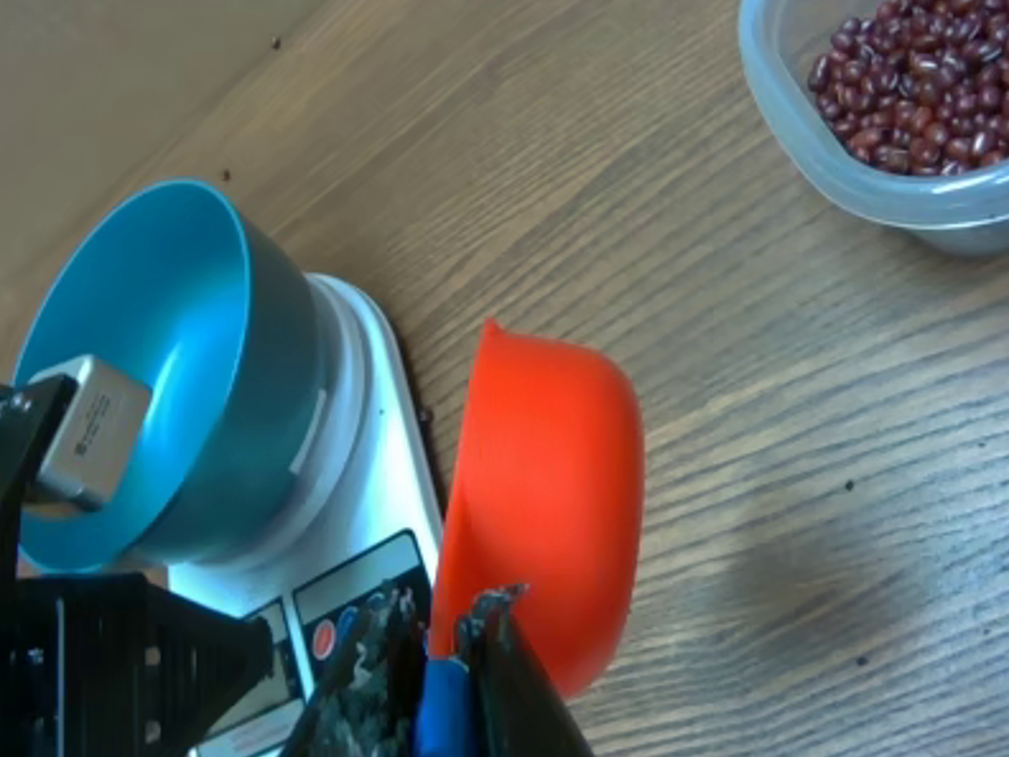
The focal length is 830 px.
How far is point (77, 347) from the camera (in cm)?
39.7
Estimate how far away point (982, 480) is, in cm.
23.7
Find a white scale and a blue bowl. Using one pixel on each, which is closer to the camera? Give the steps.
White scale: pixel (352, 539), depth ≈ 33.8 cm
Blue bowl: pixel (177, 299), depth ≈ 40.5 cm
Depths: 33.8 < 40.5
Answer: white scale
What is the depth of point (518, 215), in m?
0.37
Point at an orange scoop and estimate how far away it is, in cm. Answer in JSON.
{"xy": [546, 511], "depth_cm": 12.0}
